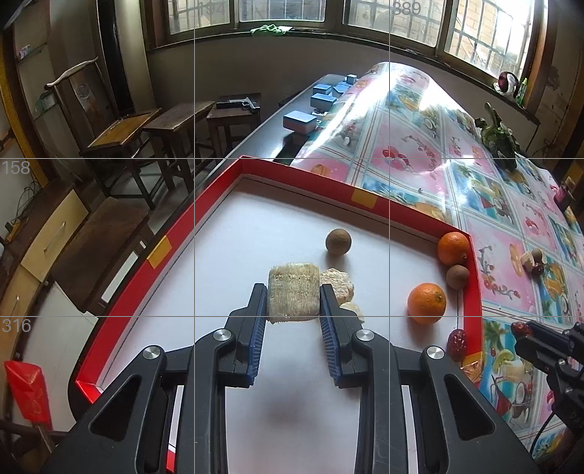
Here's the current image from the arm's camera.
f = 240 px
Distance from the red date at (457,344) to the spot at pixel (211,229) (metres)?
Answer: 0.232
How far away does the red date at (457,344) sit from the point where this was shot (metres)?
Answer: 0.137
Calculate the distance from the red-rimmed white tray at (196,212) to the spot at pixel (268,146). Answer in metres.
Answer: 0.161
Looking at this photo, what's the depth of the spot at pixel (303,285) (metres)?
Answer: 0.109
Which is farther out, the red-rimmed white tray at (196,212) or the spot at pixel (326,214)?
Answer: spot at pixel (326,214)
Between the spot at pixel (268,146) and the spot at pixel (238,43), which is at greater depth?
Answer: spot at pixel (238,43)
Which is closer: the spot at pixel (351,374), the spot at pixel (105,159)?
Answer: spot at pixel (351,374)
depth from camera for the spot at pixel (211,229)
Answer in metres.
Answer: 0.205
